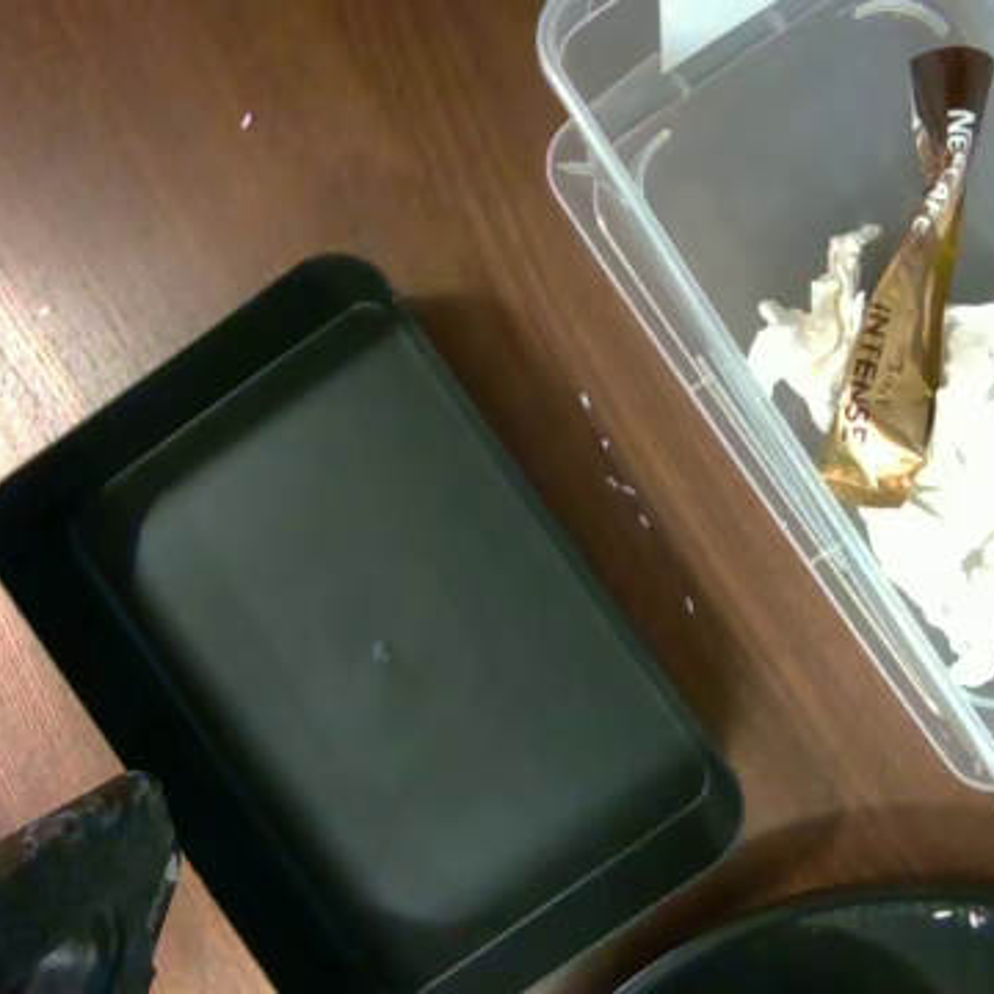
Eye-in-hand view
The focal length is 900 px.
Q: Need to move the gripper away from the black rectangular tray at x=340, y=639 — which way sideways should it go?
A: right
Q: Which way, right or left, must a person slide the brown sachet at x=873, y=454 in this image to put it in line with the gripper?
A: left
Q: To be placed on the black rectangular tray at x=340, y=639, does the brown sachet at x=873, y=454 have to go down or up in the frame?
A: down
